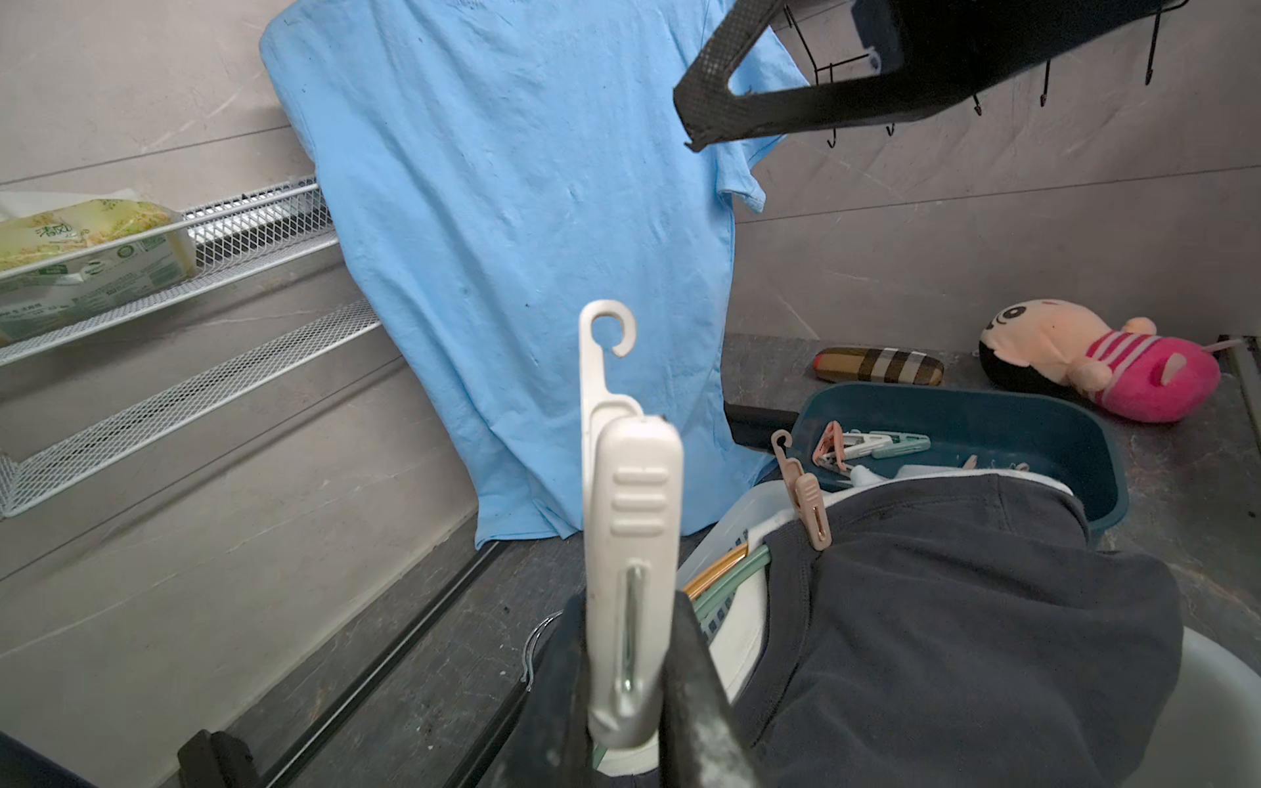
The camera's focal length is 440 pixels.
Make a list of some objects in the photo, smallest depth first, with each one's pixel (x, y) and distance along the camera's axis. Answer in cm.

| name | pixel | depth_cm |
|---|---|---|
| dark gray garment | [969, 632] | 20.4 |
| beige plastic clothespin | [804, 491] | 27.4 |
| dark teal plastic tray | [1060, 440] | 40.9 |
| white mesh shelf | [235, 239] | 41.9 |
| light blue t-shirt | [489, 172] | 43.1 |
| pink plush doll | [1043, 346] | 47.4 |
| light green clothespin | [902, 444] | 48.5 |
| brown plaid case | [842, 364] | 61.8 |

